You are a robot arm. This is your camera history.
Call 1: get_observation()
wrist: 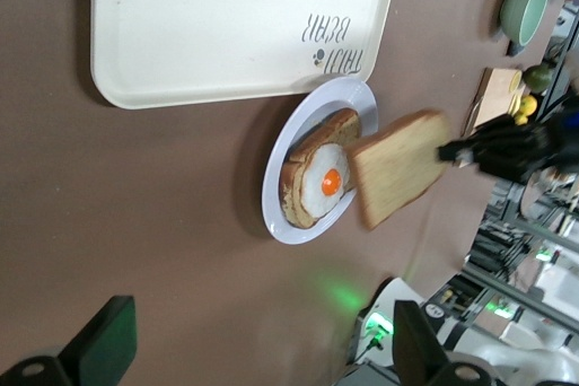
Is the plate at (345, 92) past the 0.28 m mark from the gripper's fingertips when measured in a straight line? Yes
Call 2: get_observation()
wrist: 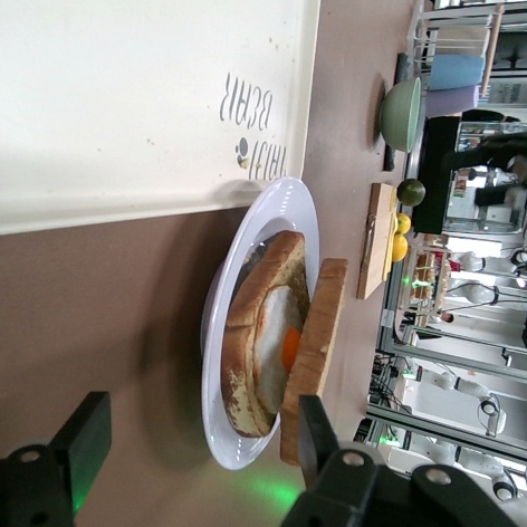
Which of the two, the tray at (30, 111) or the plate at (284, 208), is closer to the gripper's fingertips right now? tray
